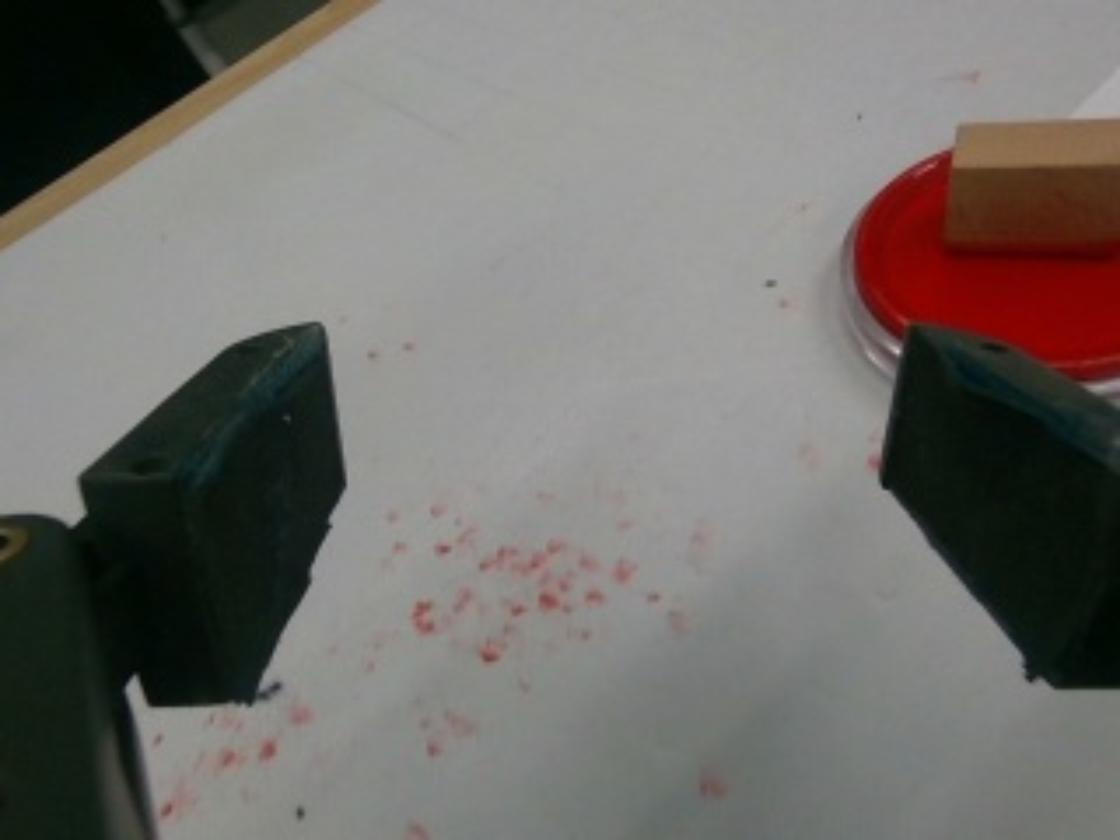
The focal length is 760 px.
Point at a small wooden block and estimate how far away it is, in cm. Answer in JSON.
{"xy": [1051, 180], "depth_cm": 15.1}
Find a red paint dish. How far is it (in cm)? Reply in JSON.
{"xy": [1118, 316], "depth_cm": 15.3}
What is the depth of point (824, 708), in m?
0.138
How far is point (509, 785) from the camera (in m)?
0.145
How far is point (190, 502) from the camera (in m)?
0.070
